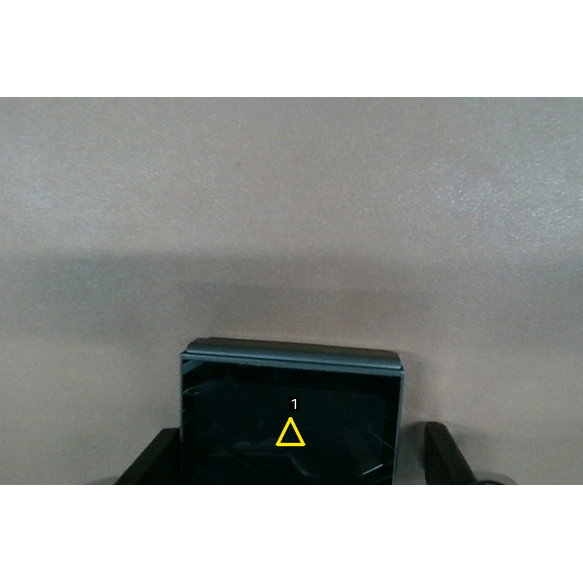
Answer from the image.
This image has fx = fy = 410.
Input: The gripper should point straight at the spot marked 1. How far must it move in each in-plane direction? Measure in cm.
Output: left 0.2 centimetres / up 1.7 centimetres
